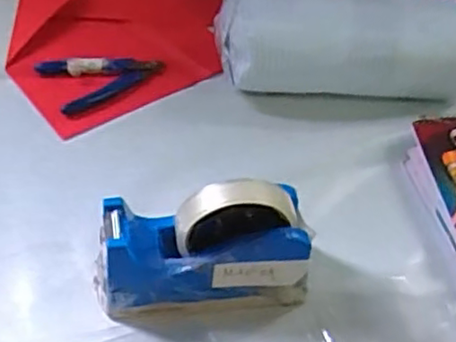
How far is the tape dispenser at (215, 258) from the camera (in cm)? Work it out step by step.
Opposite edges: (96, 261), (312, 240)
Physical size ≈ 16.2 cm
Size in the image = √((312 − 96)² + (261 − 240)²) = 217 px
Focal length ≈ 650 px
Depth = focal length × physical size ÷ size in the image = 650 × 16.2 ÷ 217 = 48.5 cm
